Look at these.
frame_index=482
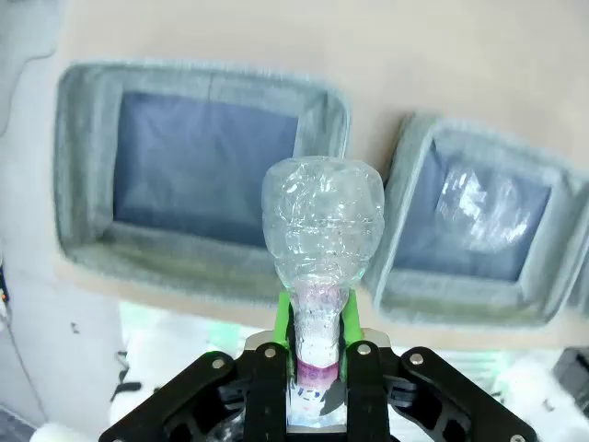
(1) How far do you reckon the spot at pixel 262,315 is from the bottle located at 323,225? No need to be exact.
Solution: 32 cm
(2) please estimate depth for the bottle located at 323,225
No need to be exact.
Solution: 13 cm
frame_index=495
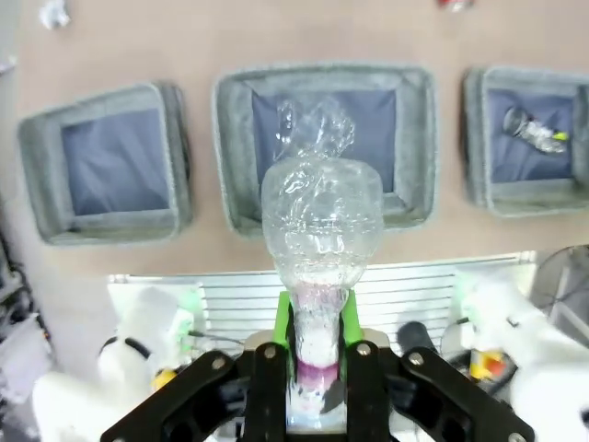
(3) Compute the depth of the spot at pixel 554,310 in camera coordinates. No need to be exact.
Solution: 157 cm
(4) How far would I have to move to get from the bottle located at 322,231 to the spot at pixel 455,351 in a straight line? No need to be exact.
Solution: 84 cm
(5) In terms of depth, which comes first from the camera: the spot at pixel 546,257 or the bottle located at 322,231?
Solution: The bottle located at 322,231
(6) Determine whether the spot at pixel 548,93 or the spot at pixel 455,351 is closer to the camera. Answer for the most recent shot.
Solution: The spot at pixel 548,93
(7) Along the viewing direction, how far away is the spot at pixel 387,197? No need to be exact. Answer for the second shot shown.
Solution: 50 cm
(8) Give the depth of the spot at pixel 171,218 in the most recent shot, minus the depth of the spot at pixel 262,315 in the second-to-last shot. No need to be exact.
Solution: 8 cm
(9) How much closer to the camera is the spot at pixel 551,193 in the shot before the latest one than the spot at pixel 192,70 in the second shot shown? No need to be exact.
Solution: 8 cm
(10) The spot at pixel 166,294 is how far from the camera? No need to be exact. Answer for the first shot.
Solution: 41 cm
